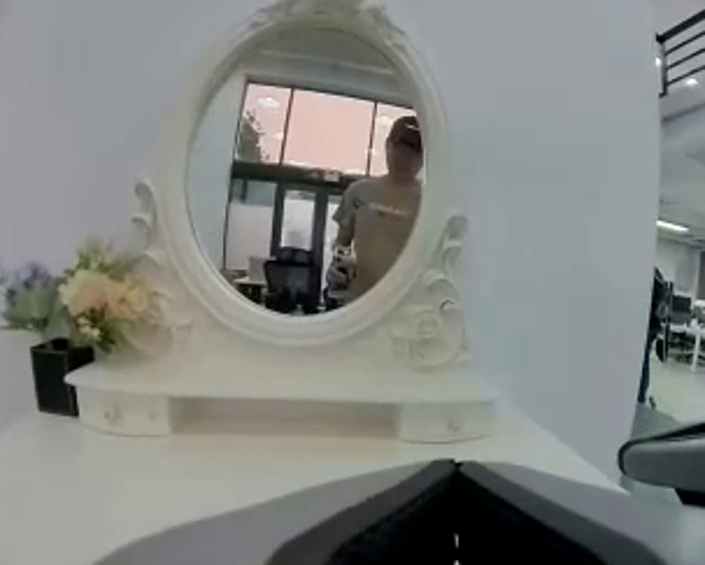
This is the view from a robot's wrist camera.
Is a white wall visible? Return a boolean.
true
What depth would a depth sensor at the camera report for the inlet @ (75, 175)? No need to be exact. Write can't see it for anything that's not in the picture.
can't see it
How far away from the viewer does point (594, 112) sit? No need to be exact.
I'd say 72 cm.
